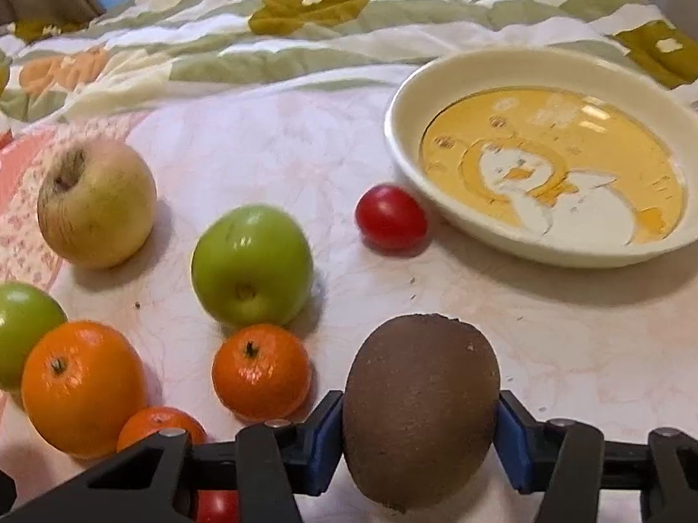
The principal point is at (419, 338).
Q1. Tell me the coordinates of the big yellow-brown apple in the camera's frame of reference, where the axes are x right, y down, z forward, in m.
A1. [-0.156, -0.046, 0.198]

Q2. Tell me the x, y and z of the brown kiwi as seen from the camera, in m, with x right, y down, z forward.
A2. [0.002, 0.026, 0.119]

